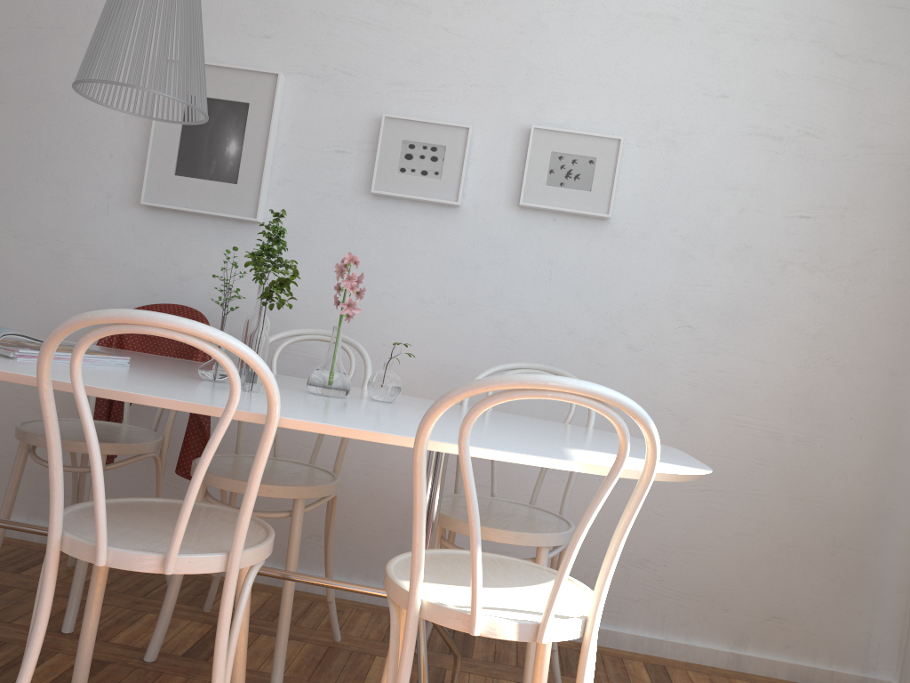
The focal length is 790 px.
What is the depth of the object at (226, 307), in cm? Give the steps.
Edge pixels: (234, 246), (214, 381)
Physical span ≈ 31.1 cm
Span in the image = sqrt((234 - 214)^2 + (381 - 246)^2) = 136 px
Depth = focal length * physical span / span in the image = 790 * 31.1 / 136 = 180.7 cm
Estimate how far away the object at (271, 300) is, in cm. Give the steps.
Edge pixels: (292, 259), (243, 390)
Physical span ≈ 29.9 cm
Span in the image = sqrt((292 - 243)^2 + (390 - 259)^2) = 140 px
Depth = focal length * physical span / span in the image = 790 * 29.9 / 140 = 168.7 cm
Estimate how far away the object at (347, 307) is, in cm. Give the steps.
Edge pixels: (349, 252), (326, 396)
Physical span ≈ 34.9 cm
Span in the image = sqrt((349 - 326)^2 + (396 - 252)^2) = 146 px
Depth = focal length * physical span / span in the image = 790 * 34.9 / 146 = 188.8 cm
